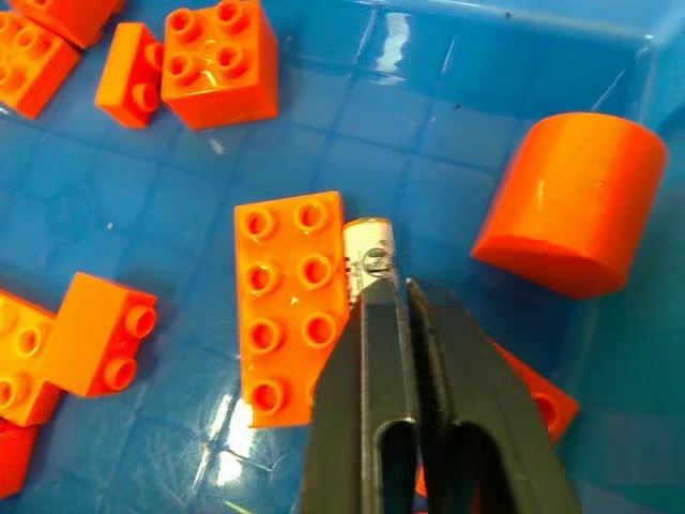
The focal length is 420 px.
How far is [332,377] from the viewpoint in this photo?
67mm

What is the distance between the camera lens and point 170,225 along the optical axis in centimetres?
14.6

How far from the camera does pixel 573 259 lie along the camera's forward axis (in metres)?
0.095

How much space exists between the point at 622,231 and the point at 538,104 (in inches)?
2.27

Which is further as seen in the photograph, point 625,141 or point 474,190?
point 474,190

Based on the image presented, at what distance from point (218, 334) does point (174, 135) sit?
2.94 inches

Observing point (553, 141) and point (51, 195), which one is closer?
point (553, 141)

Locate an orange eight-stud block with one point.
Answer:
[291, 300]

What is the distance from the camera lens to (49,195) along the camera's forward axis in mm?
158

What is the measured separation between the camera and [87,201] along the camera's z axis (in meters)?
0.154

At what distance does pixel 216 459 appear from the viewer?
0.410 feet

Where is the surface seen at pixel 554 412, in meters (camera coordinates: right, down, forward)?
(0.050, 0.036, 0.097)

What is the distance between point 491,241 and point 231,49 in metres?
0.099

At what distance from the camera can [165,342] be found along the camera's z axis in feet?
0.445

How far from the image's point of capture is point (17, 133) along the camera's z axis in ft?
0.541

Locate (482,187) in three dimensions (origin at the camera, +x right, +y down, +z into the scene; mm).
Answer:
(44, -21, 128)

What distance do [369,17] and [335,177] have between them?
61 mm

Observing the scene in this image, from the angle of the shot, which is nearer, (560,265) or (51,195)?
(560,265)
